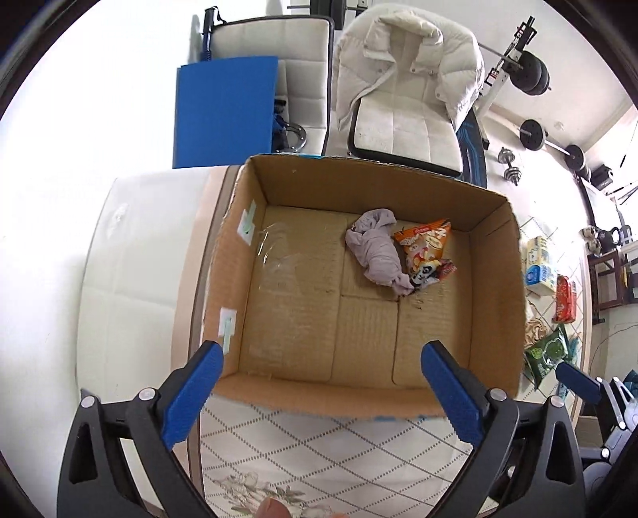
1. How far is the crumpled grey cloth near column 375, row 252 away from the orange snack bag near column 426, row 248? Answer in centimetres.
6
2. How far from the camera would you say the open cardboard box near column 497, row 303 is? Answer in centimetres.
25
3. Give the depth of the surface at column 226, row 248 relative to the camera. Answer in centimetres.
24
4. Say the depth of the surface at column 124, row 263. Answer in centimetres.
33
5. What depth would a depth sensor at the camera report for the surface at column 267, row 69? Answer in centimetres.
49
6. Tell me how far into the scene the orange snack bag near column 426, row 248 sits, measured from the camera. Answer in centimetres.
27
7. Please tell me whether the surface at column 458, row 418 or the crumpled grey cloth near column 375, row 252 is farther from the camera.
crumpled grey cloth near column 375, row 252
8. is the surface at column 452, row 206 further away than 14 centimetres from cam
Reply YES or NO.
YES
